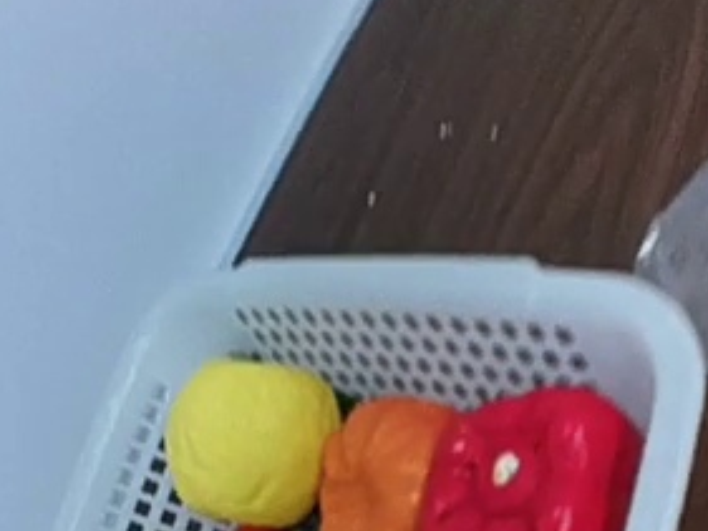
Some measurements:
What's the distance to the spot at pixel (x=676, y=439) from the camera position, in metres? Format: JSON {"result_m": 0.208}
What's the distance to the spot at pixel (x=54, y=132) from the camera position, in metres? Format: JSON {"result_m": 0.491}
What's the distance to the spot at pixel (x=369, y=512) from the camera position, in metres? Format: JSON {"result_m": 0.302}
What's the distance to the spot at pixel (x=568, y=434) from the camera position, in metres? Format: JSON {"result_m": 0.239}
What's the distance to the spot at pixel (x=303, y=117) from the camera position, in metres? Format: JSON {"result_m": 0.593}
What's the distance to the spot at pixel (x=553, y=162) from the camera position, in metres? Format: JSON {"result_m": 0.429}
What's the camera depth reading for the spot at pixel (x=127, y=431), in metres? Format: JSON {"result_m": 0.370}
